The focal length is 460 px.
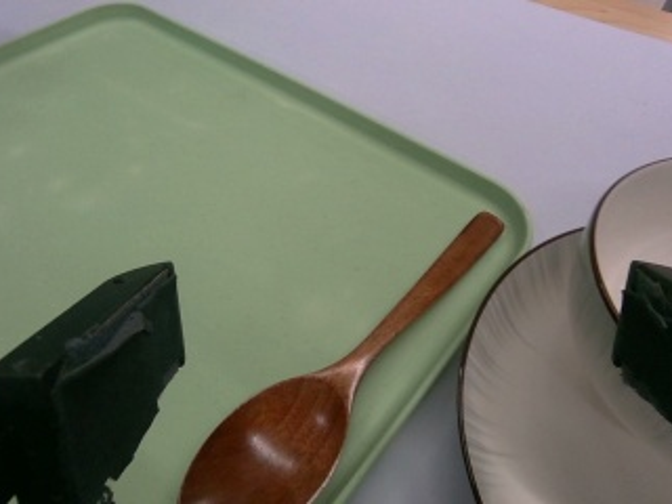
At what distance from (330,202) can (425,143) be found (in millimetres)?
65

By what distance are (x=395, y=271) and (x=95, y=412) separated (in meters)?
0.17

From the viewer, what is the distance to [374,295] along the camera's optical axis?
21.0 cm

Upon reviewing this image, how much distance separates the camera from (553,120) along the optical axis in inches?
11.18

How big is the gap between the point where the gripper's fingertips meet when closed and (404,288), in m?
0.10

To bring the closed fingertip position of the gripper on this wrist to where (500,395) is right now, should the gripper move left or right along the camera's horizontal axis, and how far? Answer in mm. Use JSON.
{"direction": "right", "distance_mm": 47}

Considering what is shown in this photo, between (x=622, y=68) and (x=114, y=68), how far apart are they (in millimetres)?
364

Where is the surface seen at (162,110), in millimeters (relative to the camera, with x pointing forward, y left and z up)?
(300, 111, 92)

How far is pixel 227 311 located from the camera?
20.9 centimetres

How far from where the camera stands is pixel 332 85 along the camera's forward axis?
0.32 m

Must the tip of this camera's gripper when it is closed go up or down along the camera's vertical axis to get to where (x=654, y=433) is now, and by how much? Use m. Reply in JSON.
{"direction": "down", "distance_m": 0.038}

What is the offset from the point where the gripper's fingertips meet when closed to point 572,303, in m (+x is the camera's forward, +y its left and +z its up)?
(0.034, -0.063, -0.011)

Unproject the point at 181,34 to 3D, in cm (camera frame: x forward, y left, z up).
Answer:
(34.8, 11.6, 16.4)

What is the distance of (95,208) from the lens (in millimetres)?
250

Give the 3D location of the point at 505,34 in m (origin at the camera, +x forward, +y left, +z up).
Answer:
(0.347, -0.132, 0.169)

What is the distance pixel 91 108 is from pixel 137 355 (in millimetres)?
286

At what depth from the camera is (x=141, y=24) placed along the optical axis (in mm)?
367

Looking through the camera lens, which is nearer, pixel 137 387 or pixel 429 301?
pixel 137 387

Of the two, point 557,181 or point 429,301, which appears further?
point 557,181

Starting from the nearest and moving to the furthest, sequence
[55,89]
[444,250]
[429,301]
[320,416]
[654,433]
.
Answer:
[654,433]
[320,416]
[429,301]
[444,250]
[55,89]

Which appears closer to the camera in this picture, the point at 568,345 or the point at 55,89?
the point at 568,345

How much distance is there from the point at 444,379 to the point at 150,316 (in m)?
0.14

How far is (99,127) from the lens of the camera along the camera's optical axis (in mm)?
293

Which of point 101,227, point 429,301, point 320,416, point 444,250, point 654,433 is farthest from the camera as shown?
point 101,227

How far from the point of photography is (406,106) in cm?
29.8

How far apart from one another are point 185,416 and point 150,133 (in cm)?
18.3

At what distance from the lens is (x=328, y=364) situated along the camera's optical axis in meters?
0.19
